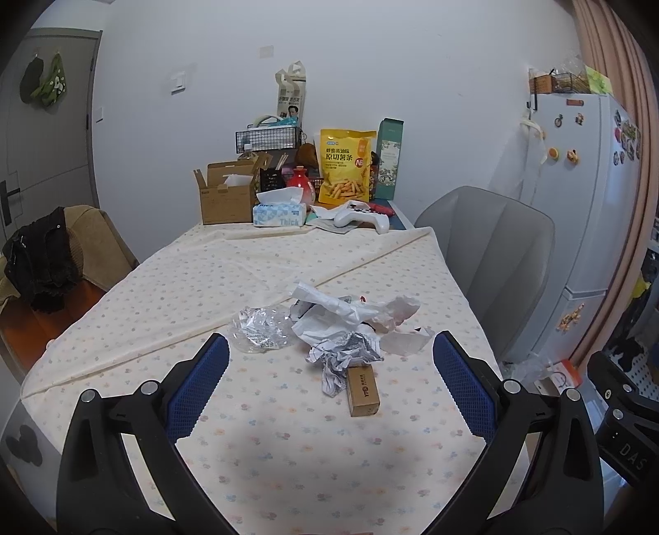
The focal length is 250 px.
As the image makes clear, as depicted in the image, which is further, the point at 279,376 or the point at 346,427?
the point at 279,376

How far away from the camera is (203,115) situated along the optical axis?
3.136ft

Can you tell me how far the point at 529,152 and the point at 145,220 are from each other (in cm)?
213.4

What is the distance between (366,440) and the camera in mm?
200

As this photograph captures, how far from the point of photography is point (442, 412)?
22.3 centimetres

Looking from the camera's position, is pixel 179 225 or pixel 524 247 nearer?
pixel 524 247

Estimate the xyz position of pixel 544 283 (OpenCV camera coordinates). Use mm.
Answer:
(500, 45, 430)

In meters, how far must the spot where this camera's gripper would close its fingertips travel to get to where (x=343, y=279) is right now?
0.334

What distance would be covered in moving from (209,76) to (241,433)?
1348 millimetres

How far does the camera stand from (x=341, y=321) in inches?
10.27

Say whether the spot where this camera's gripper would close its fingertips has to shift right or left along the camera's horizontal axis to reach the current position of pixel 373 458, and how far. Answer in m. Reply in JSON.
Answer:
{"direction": "right", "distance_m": 0.041}

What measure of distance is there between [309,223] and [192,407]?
0.638m

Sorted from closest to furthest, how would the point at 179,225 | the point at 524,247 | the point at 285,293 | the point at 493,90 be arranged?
the point at 285,293 → the point at 524,247 → the point at 493,90 → the point at 179,225

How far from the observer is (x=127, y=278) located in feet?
1.337

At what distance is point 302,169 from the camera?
0.782m

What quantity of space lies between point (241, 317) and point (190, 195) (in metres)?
1.083

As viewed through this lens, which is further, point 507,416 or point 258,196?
point 258,196

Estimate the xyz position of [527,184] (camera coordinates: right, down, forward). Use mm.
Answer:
(980, -395, 924)

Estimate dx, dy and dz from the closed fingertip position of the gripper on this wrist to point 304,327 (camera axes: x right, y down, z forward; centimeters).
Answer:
(-2.6, 3.4, 13.7)

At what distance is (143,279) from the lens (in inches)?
16.44

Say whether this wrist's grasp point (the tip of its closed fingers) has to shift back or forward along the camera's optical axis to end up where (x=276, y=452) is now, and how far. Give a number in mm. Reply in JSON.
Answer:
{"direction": "forward", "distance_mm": 54}

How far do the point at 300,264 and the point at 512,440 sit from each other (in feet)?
1.554

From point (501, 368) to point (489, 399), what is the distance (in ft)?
3.757

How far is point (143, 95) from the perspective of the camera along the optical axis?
878mm

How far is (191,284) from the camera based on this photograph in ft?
1.381

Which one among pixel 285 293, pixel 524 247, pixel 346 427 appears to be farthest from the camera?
pixel 524 247

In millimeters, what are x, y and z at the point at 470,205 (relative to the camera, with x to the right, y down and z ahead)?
(446, -185, 700)
